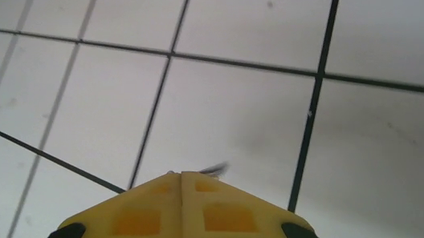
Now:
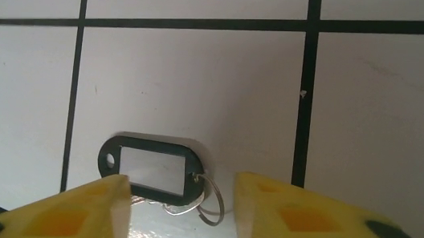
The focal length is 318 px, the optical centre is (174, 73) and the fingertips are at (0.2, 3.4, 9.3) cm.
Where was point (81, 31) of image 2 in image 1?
[169, 60]
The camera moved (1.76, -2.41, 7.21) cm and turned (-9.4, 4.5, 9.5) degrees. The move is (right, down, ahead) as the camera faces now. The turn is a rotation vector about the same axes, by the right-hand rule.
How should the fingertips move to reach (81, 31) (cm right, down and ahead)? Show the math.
In image 1: (169, 60)
Lens distortion: small
With the camera's turn undone = (169, 60) rotated by (9.4, -4.5, -9.5) degrees = (137, 10)
Disparity in x = 137 - 81 = 56 px
Pixels from centre = 137 - 174 = -37 px
Depth = (focal length * move right - pixels from centre * move ahead) / disparity = (318 * 1.76 - (-37) * 7.21) / 56 = (559.68 - (-266.77)) / 56 = 826.45 / 56 = 14.8 cm
Right of the camera = (x - centre x) * depth / focal length = (81 - 174) * 14.8 / 318 = -4.3 cm
Down from the camera = (y - centre y) * depth / focal length = (31 - 73) * 14.8 / 318 = -2.0 cm
Offset = (right, down, depth) - fingertips = (-4.3, -2.0, 14.8) - (0.2, 3.4, 9.3) = (-4.5, -5.4, 5.5) cm
Would the fingertips close on that exact spot? no
